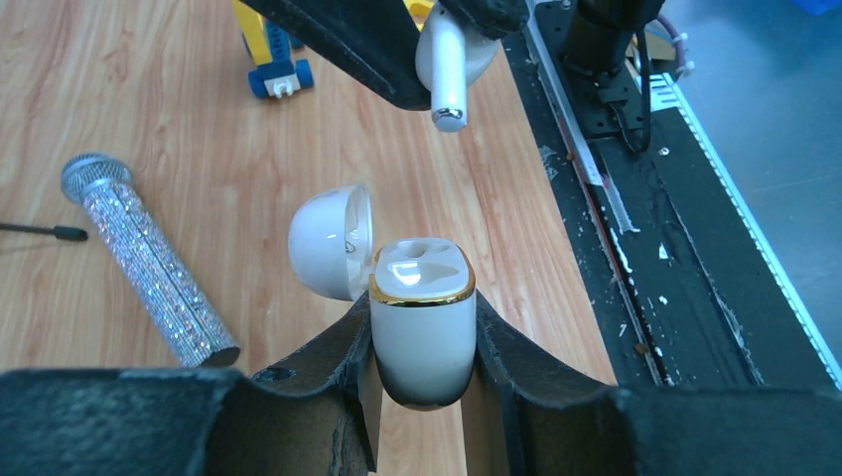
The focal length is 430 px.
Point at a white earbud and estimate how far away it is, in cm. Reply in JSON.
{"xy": [454, 52], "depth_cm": 7.1}
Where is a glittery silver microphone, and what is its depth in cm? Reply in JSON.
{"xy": [97, 183], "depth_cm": 35.2}
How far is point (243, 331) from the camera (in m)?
0.339
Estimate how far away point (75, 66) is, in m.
0.475
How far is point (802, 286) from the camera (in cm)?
34.7
